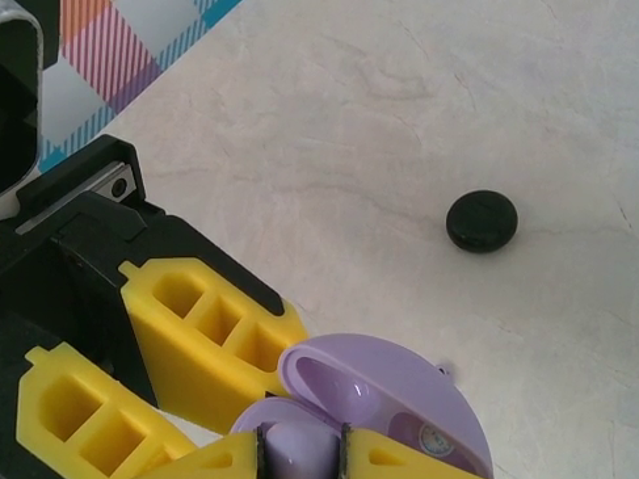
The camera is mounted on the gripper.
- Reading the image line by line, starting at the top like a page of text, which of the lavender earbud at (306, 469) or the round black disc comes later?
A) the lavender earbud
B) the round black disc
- A)
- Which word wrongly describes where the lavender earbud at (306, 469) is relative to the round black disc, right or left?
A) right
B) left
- A)
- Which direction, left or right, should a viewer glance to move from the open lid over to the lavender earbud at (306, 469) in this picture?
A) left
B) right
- A)
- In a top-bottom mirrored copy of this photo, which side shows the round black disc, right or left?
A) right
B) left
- A)
